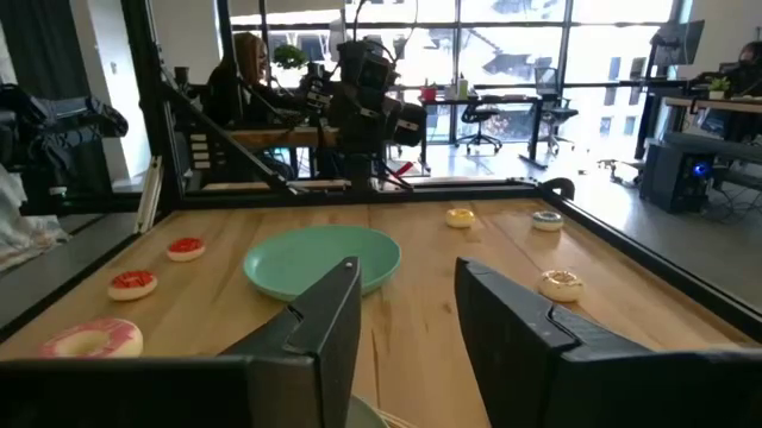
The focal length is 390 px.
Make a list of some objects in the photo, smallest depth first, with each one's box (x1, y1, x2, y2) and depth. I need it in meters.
1. white frosted donut: [40, 319, 143, 358]; 0.343 m
2. white frosted donut: [538, 271, 583, 302]; 0.439 m
3. white frosted donut: [108, 271, 157, 301]; 0.442 m
4. green plate: [244, 225, 401, 301]; 0.512 m
5. white frosted donut: [167, 238, 205, 262]; 0.543 m
6. white frosted donut: [532, 212, 563, 232]; 0.629 m
7. white frosted donut: [445, 208, 475, 228]; 0.653 m
8. green potted plant: [708, 77, 730, 100]; 3.129 m
9. black computer tower: [639, 143, 714, 213]; 3.163 m
10. black monitor: [651, 20, 705, 67]; 3.657 m
11. black desk: [619, 78, 691, 160]; 3.862 m
12. black desk: [419, 96, 546, 169]; 4.449 m
13. black office chair: [535, 67, 579, 156]; 4.496 m
14. black office chair: [455, 97, 502, 155]; 4.554 m

